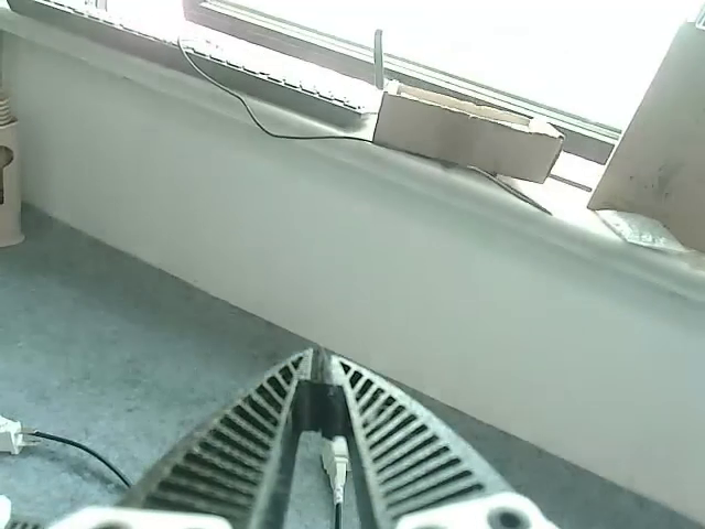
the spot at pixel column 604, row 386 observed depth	519 millimeters
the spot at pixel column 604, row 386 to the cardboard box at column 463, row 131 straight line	301 millimeters
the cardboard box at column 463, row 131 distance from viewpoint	459 millimeters
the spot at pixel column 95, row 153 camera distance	649 millimeters
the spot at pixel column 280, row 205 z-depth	579 millimeters
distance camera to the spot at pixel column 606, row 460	550 millimeters
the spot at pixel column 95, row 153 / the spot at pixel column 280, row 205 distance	272 millimeters
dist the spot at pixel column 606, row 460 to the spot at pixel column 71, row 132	764 millimeters
